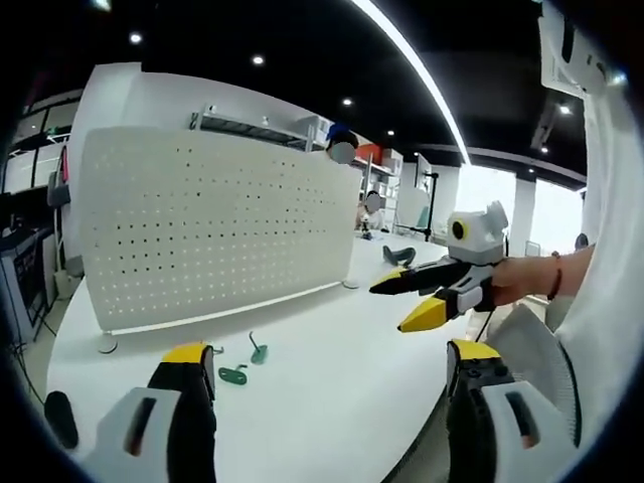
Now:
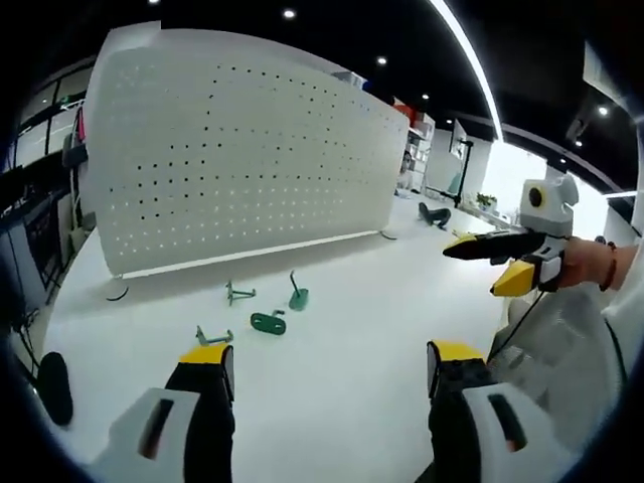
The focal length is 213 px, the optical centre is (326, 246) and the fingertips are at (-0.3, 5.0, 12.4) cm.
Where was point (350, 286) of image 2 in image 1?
[307, 340]
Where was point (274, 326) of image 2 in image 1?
[237, 378]
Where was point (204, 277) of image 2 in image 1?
[180, 335]
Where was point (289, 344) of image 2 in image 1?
[251, 393]
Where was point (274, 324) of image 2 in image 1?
[237, 377]
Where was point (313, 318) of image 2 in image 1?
[274, 370]
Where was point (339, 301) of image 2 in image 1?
[296, 354]
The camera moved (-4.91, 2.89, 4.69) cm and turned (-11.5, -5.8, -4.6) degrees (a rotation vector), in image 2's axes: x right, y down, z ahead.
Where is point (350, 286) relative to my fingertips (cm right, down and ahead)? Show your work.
Same point in image 1: (307, 340)
Lens distortion: too large to triangulate
Depth: about 36.5 cm
Right of the camera = (x - centre x) * depth / focal length = (350 - 326) * 36.5 / 213 = 4.1 cm
Down from the camera = (y - centre y) * depth / focal length = (286 - 246) * 36.5 / 213 = 6.9 cm
Offset = (right, down, depth) - fingertips = (4.1, 6.9, 36.5) - (-0.3, 5.0, 12.4) = (4.4, 1.9, 24.1) cm
Between the fingers? no
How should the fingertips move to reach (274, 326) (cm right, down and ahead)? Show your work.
Same point in image 1: (237, 378)
Lens distortion: too large to triangulate
Depth: about 23.7 cm
Right of the camera: about -6.3 cm
Down from the camera: about 9.5 cm
Offset = (right, down, depth) - fingertips = (-6.3, 9.5, 23.7) - (-0.3, 5.0, 12.4) = (-6.0, 4.5, 11.3) cm
Between the fingers? no
